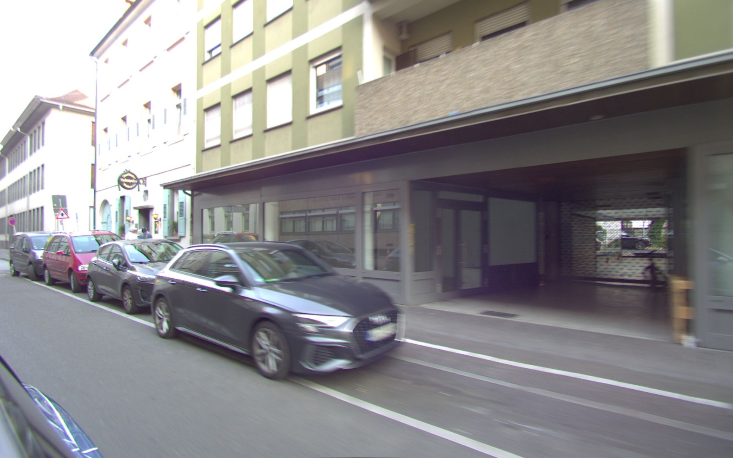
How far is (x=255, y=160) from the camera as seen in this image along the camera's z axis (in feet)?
36.8

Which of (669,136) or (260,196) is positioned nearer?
(669,136)

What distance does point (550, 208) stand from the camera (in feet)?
40.2

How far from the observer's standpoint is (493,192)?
9429 millimetres

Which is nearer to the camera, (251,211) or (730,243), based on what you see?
(730,243)

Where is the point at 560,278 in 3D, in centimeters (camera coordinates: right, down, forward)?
(647, 160, 1235)

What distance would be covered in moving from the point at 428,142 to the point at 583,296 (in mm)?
5010

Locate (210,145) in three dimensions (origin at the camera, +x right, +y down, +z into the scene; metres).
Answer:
(-5.24, -2.78, 13.31)

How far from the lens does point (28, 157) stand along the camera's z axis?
3581cm

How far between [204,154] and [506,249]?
414 inches

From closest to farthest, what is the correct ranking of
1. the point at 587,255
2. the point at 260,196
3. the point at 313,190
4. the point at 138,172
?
the point at 313,190 → the point at 260,196 → the point at 587,255 → the point at 138,172

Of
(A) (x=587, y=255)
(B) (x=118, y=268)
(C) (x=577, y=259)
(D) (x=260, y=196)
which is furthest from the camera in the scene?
(A) (x=587, y=255)

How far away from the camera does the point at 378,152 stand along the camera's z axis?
7.75 metres

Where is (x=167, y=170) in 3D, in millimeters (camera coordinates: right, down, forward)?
(-7680, -2201, 15155)

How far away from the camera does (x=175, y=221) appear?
1486cm

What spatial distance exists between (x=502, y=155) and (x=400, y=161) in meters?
2.09

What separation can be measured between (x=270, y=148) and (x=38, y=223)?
3278 centimetres

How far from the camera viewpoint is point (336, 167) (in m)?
8.97

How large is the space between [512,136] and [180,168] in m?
12.5

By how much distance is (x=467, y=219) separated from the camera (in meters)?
12.6

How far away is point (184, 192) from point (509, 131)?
1153 cm

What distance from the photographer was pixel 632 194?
10.7 m

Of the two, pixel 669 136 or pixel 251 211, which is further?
pixel 251 211
